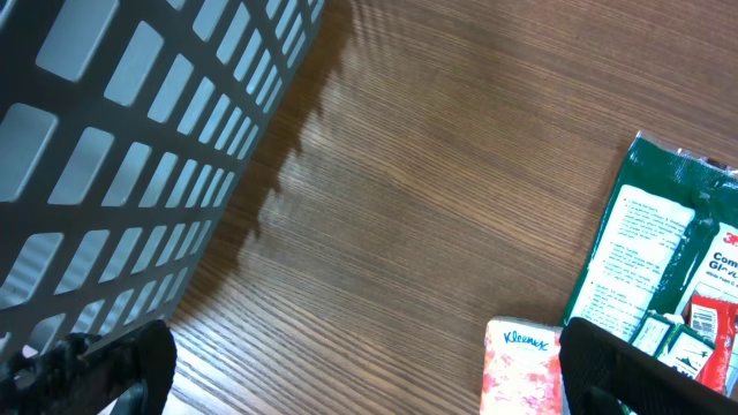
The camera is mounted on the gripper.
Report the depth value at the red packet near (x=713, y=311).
0.267 m

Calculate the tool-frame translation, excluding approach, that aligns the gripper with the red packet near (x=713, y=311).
Right 0.248 m and down 0.112 m

